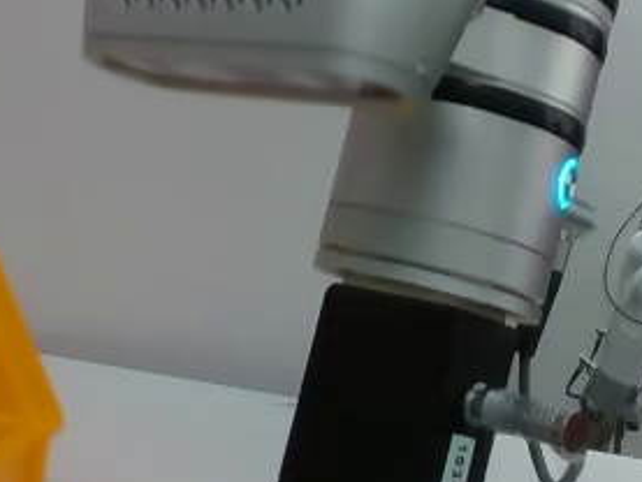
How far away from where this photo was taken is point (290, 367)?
819 mm

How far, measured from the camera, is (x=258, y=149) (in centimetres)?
79.9

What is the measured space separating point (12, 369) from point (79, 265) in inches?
12.99

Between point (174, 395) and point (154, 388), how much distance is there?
1.6 cm

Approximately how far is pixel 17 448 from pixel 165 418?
0.258m

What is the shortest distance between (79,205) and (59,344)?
84mm

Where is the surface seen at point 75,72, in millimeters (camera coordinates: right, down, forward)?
(-140, -96, 802)

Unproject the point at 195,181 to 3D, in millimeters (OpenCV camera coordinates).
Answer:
(-72, -34, 806)

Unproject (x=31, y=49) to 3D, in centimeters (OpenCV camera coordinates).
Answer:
(-16.5, -10.9, 80.3)

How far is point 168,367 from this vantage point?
826mm

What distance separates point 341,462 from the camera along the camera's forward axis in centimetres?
33.1

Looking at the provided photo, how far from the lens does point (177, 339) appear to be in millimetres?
822

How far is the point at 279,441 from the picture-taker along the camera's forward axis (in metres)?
0.706

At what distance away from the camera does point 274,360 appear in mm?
819

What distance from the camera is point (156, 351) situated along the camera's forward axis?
825 mm

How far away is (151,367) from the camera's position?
0.826 meters

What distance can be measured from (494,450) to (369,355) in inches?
16.32
